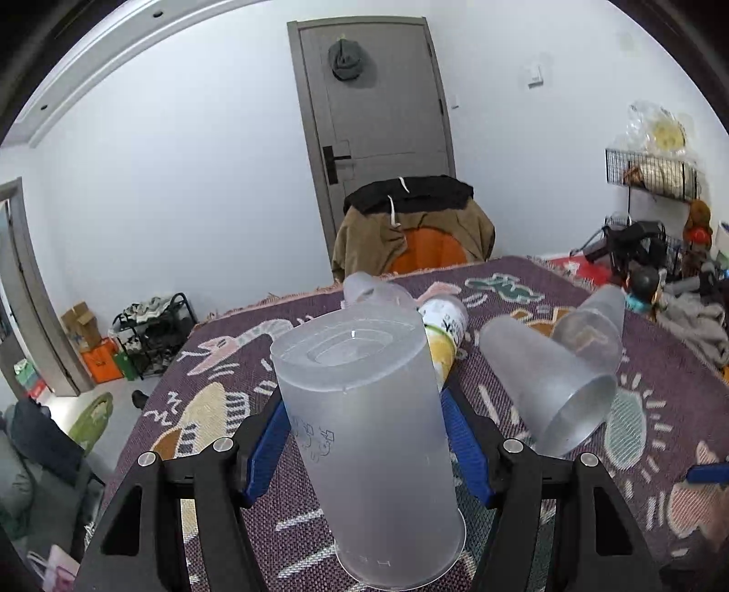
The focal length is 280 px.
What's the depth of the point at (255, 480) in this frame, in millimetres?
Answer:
64
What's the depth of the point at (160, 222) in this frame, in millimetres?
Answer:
1354
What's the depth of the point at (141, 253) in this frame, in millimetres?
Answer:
1400
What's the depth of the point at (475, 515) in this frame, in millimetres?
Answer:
155
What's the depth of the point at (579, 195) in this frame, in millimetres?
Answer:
717
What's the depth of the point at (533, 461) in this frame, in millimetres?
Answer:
63
